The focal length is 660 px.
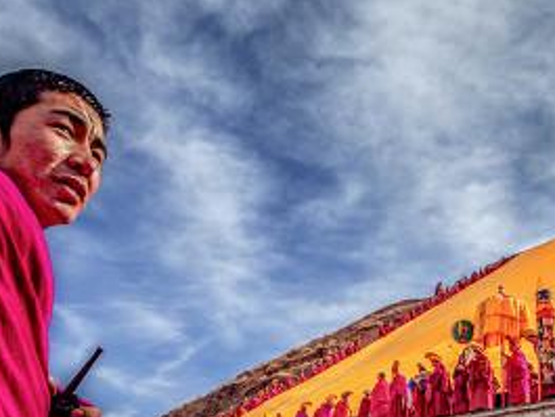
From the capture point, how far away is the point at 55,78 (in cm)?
196

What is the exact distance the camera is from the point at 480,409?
1060 centimetres

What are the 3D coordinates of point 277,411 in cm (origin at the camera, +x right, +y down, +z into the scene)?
(4, 683, 2173)

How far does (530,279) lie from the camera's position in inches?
1024

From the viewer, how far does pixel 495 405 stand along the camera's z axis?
10.8 metres

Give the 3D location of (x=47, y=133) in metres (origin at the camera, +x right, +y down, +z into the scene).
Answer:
(-0.60, -0.19, 1.86)

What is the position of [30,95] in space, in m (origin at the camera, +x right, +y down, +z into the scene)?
(-0.66, -0.30, 1.91)

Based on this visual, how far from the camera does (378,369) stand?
21700mm

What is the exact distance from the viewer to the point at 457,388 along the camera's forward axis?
1136 cm

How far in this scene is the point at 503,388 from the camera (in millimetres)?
10832

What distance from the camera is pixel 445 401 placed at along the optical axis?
11533 mm

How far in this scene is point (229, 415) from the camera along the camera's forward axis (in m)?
24.6
